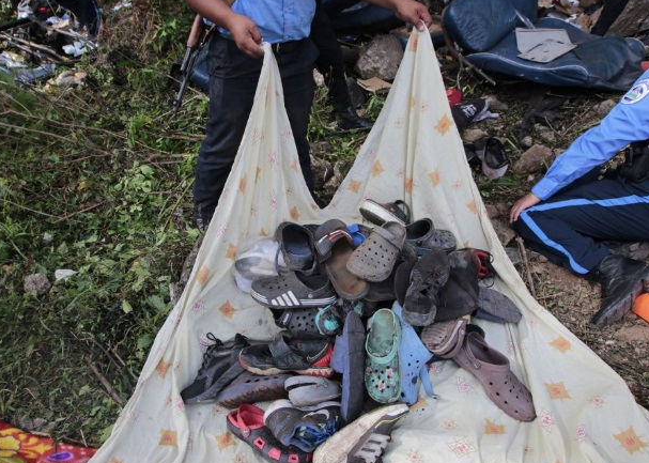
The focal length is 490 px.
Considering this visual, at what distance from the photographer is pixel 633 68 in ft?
10.4

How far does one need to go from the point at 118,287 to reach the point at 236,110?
3.32 feet

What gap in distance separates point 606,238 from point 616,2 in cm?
251

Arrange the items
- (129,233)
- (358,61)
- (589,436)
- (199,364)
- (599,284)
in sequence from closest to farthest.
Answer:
(589,436)
(199,364)
(599,284)
(129,233)
(358,61)

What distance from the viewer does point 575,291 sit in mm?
2196

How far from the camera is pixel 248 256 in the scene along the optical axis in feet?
6.50

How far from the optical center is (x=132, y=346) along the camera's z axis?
2.10 meters

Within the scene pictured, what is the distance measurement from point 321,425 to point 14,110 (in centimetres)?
283

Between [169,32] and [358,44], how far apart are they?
1410 mm

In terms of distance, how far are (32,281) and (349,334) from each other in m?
1.62

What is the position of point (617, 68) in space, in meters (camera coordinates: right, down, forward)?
(1.91, -1.06, 3.12)

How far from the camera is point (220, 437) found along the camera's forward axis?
5.36ft

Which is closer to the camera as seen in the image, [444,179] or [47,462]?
[47,462]

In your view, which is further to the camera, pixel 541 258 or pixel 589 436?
pixel 541 258

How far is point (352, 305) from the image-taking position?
188 centimetres

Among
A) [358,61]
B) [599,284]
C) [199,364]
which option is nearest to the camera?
[199,364]

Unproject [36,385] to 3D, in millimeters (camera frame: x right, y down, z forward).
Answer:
(-1158, 620, 2003)

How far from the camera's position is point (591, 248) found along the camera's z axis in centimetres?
219

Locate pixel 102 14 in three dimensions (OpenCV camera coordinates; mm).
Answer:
(-1809, -1768, 3983)

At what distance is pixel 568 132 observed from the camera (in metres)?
3.03

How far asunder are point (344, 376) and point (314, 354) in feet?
0.51

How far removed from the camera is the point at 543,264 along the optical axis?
2.32 m
